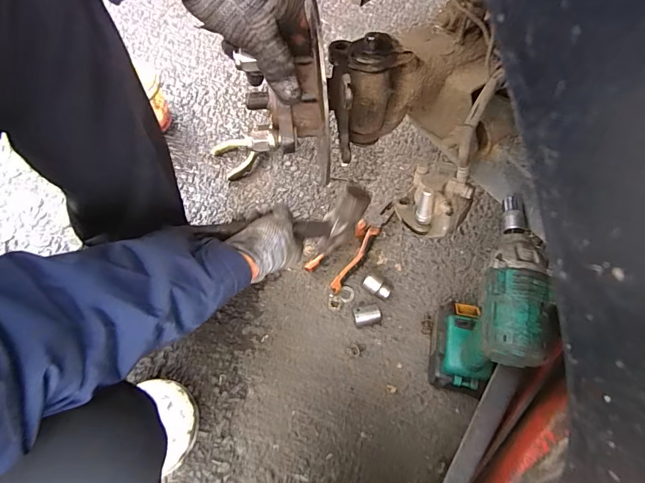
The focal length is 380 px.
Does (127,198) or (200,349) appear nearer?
(127,198)

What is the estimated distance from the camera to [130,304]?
1.024 ft

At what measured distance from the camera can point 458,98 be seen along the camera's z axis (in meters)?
0.395

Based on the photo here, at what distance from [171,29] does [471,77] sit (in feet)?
2.901

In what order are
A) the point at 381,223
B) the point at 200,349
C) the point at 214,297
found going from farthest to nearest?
the point at 381,223 > the point at 200,349 > the point at 214,297

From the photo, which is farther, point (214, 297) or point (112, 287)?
point (214, 297)

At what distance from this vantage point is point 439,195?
1.419 feet

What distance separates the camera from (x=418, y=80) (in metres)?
0.377

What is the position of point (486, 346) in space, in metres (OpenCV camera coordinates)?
(0.149, 0.095, 0.342)

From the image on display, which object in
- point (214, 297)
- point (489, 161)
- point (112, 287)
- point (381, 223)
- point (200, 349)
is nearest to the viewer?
point (112, 287)

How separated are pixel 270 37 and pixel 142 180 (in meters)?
0.236

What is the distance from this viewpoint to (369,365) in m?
0.552

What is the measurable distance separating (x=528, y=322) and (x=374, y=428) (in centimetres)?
28.6

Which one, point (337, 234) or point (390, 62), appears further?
point (337, 234)

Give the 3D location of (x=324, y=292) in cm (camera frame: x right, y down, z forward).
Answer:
(0.4, 8.3, 60.9)

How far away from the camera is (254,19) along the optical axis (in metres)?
0.286

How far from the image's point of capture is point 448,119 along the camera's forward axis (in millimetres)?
426

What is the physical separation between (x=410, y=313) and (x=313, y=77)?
0.387 m

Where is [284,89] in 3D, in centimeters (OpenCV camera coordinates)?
(-3.2, -13.0, 32.2)

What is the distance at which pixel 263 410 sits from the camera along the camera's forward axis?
53.0 cm

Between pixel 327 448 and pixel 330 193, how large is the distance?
1.376 ft

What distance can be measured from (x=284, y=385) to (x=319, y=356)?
6.5cm

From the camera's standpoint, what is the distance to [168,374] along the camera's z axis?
1.830 feet
